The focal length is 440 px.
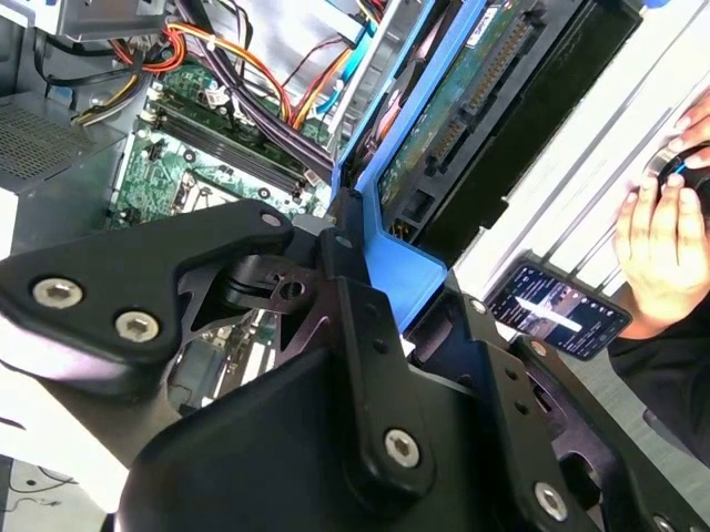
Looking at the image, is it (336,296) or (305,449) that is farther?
(336,296)

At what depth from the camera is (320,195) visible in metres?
0.418

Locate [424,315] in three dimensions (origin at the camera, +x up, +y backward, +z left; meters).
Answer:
(-0.016, -0.136, -0.022)

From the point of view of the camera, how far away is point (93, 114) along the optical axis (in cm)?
36.9

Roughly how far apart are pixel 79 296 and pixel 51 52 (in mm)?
413

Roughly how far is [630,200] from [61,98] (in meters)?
0.538

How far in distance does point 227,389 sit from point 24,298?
387 mm

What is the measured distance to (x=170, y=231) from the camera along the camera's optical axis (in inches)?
3.51

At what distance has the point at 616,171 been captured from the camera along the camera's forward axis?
1.382ft

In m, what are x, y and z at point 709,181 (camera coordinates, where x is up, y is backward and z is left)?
(0.072, -0.378, -0.309)

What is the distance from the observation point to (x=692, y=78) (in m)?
0.379

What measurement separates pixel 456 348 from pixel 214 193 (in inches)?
13.73

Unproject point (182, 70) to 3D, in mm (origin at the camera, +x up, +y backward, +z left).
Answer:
(163, -366, 144)

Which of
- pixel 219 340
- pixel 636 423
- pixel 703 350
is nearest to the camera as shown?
pixel 219 340

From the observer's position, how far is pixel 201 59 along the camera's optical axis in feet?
1.191

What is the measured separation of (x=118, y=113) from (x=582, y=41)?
40.3 centimetres

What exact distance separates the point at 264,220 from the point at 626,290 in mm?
504

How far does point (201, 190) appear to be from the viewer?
410 mm

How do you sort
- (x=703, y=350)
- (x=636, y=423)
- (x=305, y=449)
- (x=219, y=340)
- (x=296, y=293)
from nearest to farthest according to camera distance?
(x=305, y=449)
(x=296, y=293)
(x=219, y=340)
(x=703, y=350)
(x=636, y=423)

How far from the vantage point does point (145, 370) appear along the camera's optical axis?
0.064 meters

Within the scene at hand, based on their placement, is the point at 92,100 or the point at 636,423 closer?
the point at 92,100

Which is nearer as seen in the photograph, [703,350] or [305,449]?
[305,449]

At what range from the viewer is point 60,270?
0.068 meters
